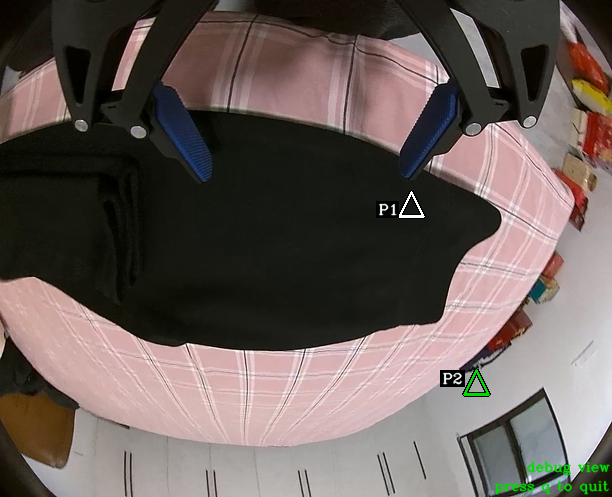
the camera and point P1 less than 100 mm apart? No
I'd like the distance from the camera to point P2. 1527 mm
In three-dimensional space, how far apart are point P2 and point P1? 2454 mm
